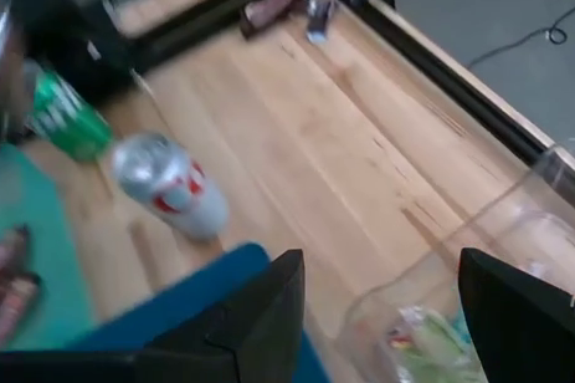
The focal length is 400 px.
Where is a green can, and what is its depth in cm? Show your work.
Position in the image: (66, 122)
Edges: (35, 92), (100, 154)
Size in pixels = √((100 - 35)² + (154 - 92)²) = 90 px
Real size ≈ 10.4 cm
Depth = focal length × real size / size in pixels = 400 × 10.4 / 90 = 46.2 cm
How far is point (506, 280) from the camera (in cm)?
8.3
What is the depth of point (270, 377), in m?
0.073
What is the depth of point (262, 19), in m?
0.584
